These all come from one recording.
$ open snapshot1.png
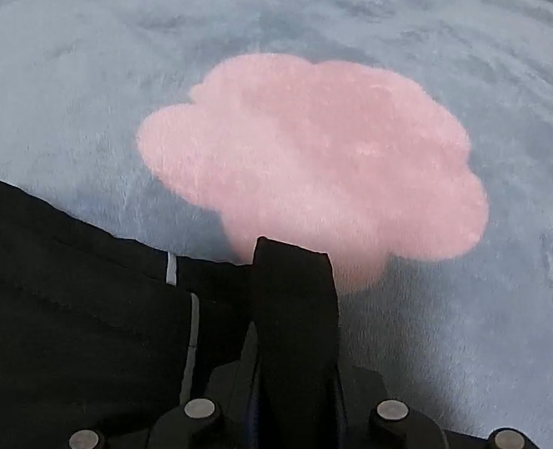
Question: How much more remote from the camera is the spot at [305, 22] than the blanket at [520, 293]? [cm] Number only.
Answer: 8.3

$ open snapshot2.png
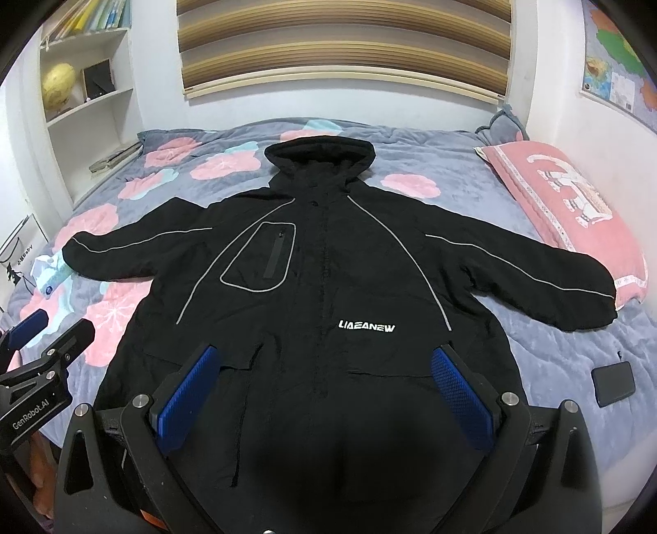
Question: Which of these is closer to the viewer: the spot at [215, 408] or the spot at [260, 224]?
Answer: spot at [215, 408]

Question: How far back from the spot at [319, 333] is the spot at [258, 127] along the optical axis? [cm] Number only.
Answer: 57.6

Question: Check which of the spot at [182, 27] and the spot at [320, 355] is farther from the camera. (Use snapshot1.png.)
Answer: spot at [182, 27]

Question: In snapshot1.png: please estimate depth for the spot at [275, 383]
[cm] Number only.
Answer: 9.8

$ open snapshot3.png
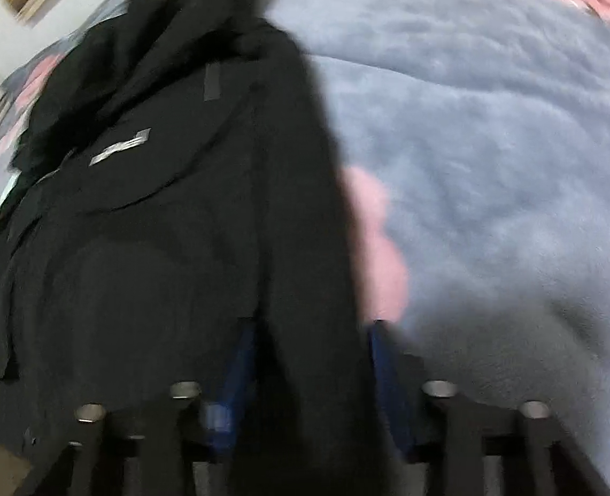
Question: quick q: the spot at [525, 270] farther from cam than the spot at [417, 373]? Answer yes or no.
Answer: Yes

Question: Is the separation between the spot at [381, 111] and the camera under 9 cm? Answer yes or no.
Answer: No

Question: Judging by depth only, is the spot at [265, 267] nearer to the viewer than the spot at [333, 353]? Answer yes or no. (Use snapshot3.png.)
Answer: No

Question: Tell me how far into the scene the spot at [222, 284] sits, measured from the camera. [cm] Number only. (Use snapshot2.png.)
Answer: 36.5

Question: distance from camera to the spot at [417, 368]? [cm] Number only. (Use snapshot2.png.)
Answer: 26.9

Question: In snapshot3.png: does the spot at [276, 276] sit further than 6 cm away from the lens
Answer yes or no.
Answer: Yes

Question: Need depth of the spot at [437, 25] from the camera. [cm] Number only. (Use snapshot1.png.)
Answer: 23.7

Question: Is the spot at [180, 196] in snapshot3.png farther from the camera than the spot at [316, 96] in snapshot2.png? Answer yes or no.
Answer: No

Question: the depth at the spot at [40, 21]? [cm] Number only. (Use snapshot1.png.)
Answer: 20.7

